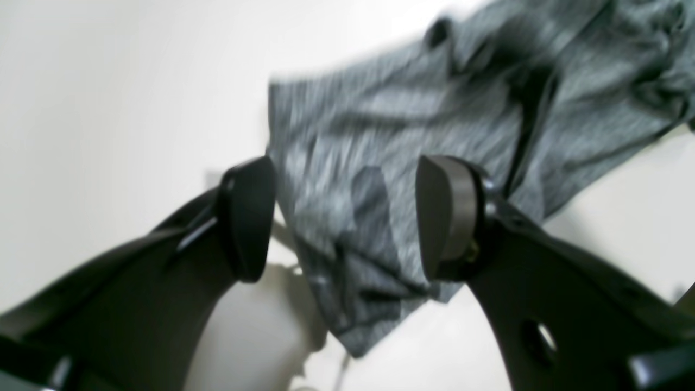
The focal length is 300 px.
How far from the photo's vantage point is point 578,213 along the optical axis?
0.204 m

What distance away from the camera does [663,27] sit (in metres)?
0.211

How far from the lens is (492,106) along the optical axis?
190mm

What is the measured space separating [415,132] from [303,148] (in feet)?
0.239

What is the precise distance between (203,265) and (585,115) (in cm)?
24.2

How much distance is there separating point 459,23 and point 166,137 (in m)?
0.203

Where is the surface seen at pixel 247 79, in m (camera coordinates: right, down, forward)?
(-0.071, -0.080, 0.198)

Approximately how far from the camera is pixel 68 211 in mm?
179

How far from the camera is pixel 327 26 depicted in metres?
0.206

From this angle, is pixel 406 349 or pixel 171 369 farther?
pixel 406 349

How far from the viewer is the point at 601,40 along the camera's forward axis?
19.8 centimetres

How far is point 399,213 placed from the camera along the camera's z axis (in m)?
0.184

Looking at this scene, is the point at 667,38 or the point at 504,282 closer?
the point at 504,282

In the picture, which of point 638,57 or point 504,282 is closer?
point 504,282

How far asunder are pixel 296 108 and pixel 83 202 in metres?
0.144

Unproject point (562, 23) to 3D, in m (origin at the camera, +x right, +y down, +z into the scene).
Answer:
(0.142, -0.119, 0.198)

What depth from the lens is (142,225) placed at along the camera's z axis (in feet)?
0.595

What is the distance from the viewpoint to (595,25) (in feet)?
0.650

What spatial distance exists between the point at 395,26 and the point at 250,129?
12.5 centimetres

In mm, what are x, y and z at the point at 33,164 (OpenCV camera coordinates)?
(-200, -21, 181)

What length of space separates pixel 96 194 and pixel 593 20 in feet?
1.133
